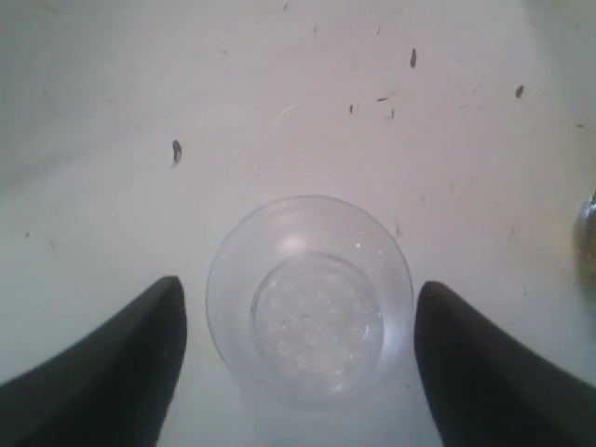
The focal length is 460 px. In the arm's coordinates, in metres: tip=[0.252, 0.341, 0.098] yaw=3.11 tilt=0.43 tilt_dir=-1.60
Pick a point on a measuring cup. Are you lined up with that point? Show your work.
Measuring cup: pixel (308, 299)
Spot straight below the gripper: (296, 291)
Gap right in the picture ≈ 0.005 m
Gap up in the picture ≈ -0.004 m
Picture right, in the arm's axes = (cos(yaw), sin(yaw)) = (cos(3.11), sin(3.11)) = (-1.000, 0.032)
Picture up, in the arm's axes = (-sin(yaw), cos(yaw)) = (-0.032, -1.000)
Move = gap right × picture right + gap up × picture up = 0.005 × (-1.000, 0.032) + (-0.004) × (-0.032, -1.000) = (-0.005, 0.004) m
Target = tip + move = (0.252, 0.341) + (-0.005, 0.004) = (0.247, 0.345) m
Distance to move = √((-0.005)² + 0.004²) = 0.006 m
Lined up (within 0.02 m)? 0.006 < 0.02, so yes
